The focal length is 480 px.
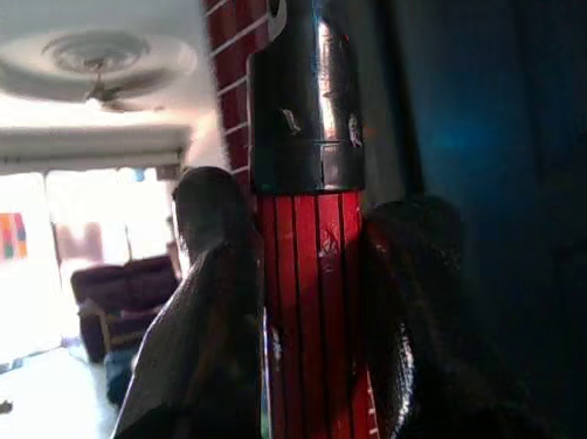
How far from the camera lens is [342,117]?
0.294 ft

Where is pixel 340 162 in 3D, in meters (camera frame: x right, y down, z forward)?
(0.009, -0.011, 0.088)

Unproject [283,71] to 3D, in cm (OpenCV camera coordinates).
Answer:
(-0.2, -2.8, 8.8)

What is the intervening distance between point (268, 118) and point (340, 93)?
1.5 cm

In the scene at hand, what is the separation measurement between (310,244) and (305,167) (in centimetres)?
1.4

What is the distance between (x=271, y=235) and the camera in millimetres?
89

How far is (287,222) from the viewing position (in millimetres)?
88

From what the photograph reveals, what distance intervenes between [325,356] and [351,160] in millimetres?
37

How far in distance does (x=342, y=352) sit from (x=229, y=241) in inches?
1.19

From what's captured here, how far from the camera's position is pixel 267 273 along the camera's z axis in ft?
0.29

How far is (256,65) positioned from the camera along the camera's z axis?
3.63 inches

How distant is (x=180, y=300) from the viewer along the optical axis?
6.9cm

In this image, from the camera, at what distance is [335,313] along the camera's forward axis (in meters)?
0.09

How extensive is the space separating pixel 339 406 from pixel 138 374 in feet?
0.14

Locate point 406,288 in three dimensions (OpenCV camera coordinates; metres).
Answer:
(0.016, 0.010, 0.071)

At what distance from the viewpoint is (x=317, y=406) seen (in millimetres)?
92

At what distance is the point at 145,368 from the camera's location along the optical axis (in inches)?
2.52
